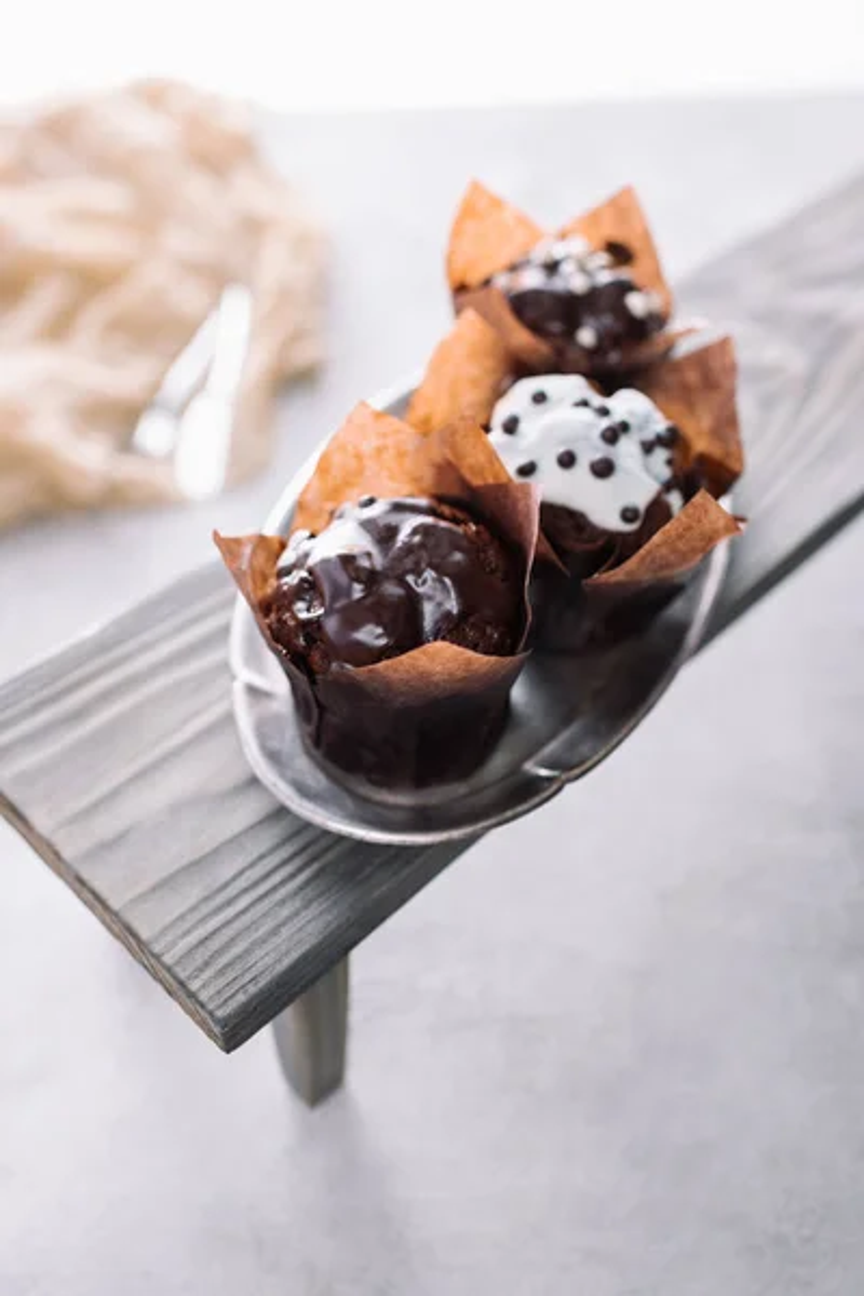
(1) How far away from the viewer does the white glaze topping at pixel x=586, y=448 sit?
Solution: 66.2cm.
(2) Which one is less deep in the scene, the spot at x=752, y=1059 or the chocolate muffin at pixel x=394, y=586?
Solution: The chocolate muffin at pixel x=394, y=586.
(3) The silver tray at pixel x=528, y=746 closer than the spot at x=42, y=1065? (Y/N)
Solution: Y.
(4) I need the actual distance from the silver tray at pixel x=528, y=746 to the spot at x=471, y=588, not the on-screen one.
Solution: 6.4cm.
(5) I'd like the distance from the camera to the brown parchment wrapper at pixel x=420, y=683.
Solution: 60.0cm.
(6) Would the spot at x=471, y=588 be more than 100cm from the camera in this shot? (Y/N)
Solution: N.
